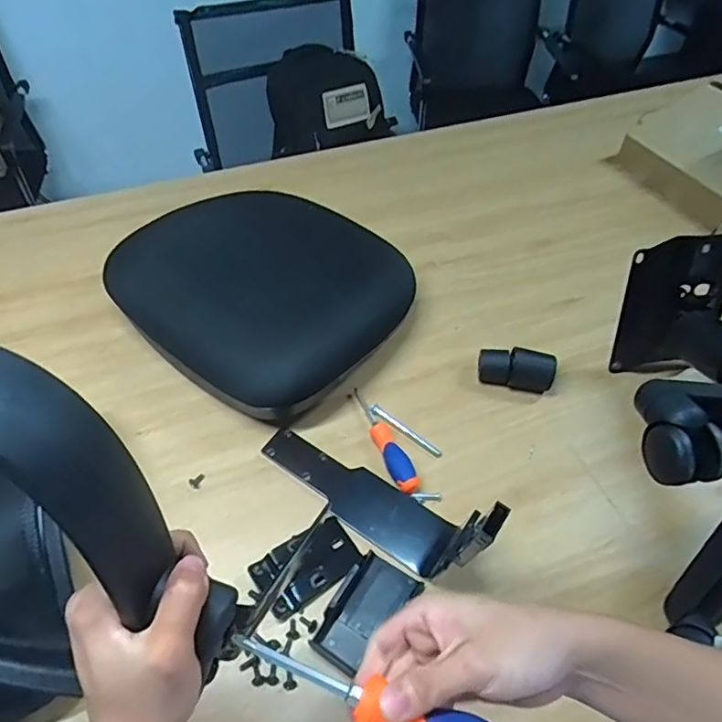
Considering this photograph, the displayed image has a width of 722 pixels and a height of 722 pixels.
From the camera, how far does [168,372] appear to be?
0.88 meters

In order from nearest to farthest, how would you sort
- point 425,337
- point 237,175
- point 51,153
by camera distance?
1. point 425,337
2. point 237,175
3. point 51,153

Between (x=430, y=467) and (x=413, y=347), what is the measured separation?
22.5 centimetres

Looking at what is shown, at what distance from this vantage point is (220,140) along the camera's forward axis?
1555 mm

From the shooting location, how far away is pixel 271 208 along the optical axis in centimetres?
101.5

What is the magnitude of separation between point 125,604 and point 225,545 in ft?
1.42

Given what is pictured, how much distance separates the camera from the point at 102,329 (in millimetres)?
923

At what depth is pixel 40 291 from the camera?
3.313 ft

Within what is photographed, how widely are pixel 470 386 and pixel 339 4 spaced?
116.9 centimetres

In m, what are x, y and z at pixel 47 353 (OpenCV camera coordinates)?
(-0.502, -0.012, 0.891)

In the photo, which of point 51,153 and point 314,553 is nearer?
point 314,553

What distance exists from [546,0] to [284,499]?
2351 millimetres

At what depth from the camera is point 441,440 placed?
0.79 metres

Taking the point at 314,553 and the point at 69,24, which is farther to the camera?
the point at 69,24

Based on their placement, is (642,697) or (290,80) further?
(290,80)

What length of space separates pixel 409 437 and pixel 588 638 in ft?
1.57

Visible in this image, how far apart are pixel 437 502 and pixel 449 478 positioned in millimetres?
38

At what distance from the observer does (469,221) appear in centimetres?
122.0

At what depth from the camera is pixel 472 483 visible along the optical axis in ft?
2.45

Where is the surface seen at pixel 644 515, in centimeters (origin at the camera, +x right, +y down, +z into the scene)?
(37.5, 20.5, 73.5)

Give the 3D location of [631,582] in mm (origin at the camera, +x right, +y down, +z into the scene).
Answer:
(332, 271, 680)

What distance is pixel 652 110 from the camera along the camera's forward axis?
58.37 inches

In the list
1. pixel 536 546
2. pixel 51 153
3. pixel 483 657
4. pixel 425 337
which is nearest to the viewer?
pixel 483 657
